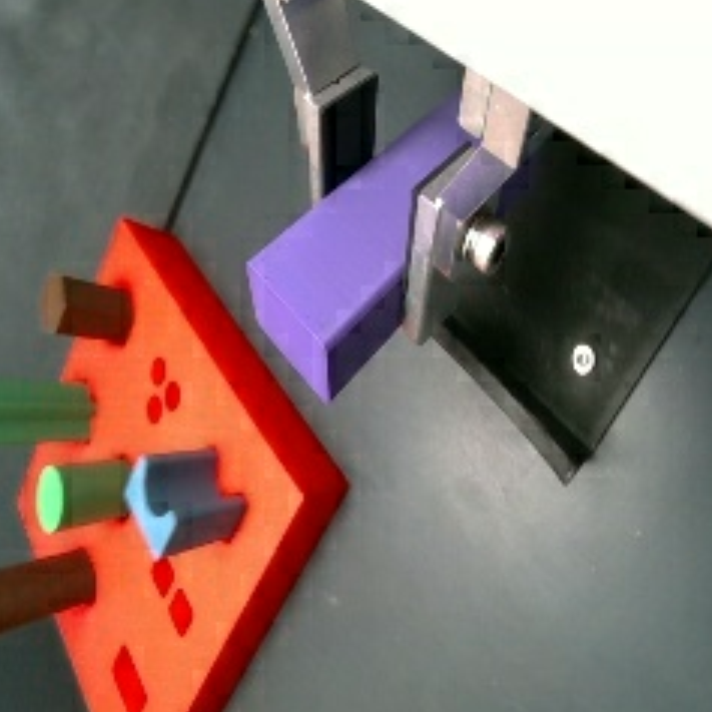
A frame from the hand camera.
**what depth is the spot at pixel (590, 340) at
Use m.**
approximately 0.228 m

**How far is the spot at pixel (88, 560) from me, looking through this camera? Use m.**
approximately 0.351 m

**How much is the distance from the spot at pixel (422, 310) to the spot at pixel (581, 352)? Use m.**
approximately 0.121 m

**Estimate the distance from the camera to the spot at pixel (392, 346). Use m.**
approximately 0.290 m

